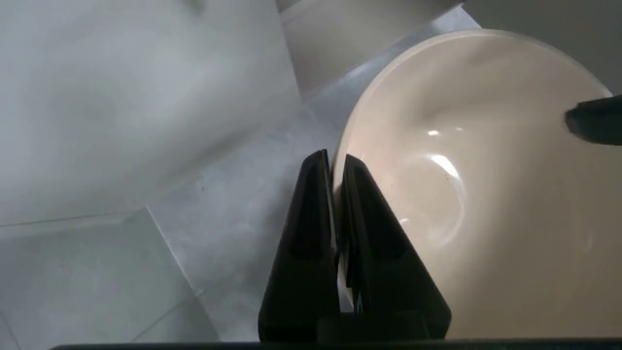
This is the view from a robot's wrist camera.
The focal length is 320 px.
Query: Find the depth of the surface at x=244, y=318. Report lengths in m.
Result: around 0.719 m
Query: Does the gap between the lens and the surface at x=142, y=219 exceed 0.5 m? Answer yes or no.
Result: yes
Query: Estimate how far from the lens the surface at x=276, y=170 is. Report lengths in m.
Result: around 0.717 m
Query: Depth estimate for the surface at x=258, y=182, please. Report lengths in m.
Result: around 0.715 m
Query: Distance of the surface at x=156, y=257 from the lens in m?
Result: around 0.667 m
